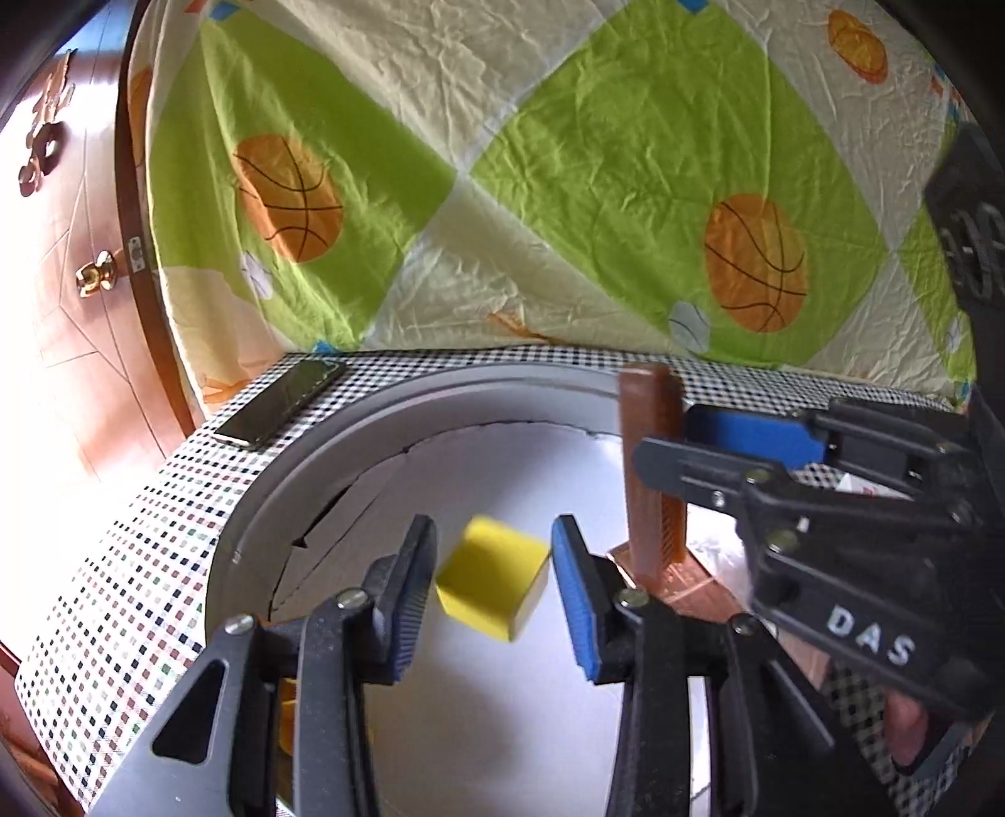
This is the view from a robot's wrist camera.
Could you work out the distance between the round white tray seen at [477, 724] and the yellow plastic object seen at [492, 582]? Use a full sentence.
The Euclidean distance from the round white tray seen at [477, 724] to the yellow plastic object seen at [492, 582] measures 8.1 cm.
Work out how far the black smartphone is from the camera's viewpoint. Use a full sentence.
In camera coordinates, the black smartphone has a depth of 31.5 cm.
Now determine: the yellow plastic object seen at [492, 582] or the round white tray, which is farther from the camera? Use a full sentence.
When the yellow plastic object seen at [492, 582] and the round white tray are compared by camera distance, the farther is the round white tray.
